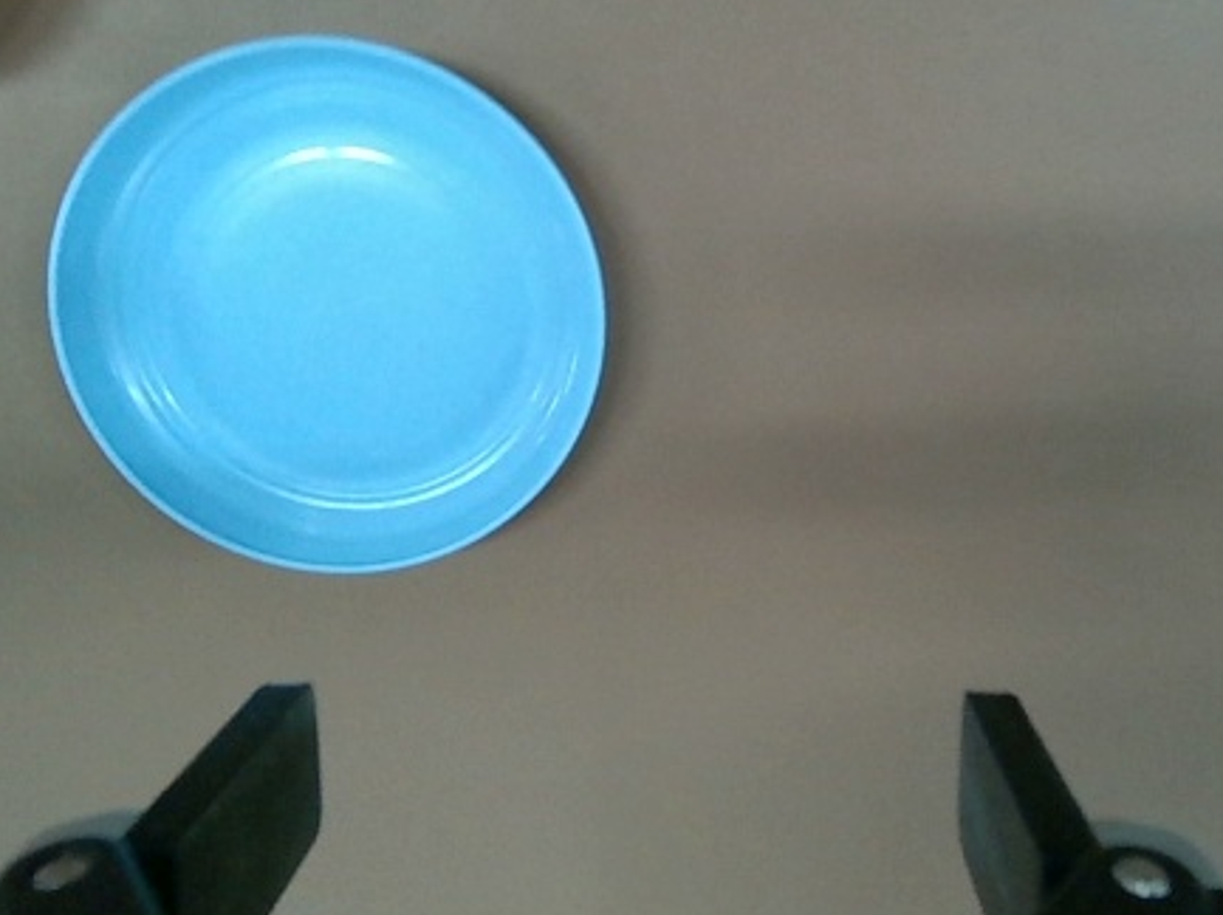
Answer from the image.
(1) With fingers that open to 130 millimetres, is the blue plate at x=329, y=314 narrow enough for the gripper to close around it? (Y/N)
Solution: N
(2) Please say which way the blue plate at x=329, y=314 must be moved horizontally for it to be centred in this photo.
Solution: right
